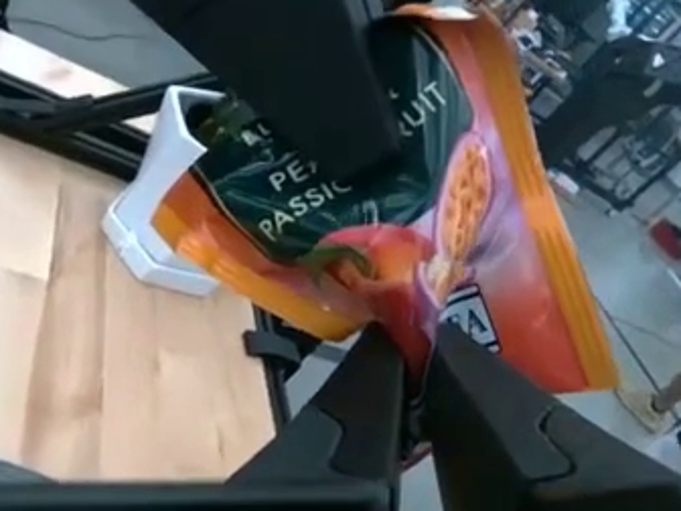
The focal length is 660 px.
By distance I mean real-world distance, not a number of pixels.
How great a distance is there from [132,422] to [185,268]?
0.155 meters

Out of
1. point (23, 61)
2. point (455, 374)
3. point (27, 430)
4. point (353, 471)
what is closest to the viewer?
point (353, 471)

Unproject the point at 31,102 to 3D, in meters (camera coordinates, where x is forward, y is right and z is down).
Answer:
(0.613, -0.288, -0.143)

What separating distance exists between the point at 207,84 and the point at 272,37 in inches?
20.92

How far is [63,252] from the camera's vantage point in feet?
1.797

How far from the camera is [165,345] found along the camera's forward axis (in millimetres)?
545

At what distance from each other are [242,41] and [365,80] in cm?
2.0

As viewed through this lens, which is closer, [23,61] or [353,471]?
[353,471]

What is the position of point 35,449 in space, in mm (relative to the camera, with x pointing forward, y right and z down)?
(417, -192, 122)

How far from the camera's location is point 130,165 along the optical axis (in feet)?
2.175

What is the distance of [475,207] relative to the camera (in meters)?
0.101

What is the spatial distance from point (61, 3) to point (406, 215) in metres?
2.956

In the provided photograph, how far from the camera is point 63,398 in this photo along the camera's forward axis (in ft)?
1.487

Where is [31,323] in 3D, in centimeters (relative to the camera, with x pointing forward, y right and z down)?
(47.9, -22.3, 4.9)

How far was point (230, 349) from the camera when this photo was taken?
590 millimetres

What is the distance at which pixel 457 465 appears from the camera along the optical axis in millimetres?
81

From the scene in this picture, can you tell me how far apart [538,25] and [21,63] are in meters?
5.151

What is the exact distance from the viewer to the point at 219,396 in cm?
54.5

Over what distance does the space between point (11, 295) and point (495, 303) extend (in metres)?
0.463

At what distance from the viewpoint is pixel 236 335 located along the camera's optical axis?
0.608m

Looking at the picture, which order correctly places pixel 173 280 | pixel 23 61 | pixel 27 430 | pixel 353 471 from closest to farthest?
1. pixel 353 471
2. pixel 27 430
3. pixel 173 280
4. pixel 23 61

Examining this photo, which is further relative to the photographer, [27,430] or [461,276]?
[27,430]

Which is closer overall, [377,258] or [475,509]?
[475,509]
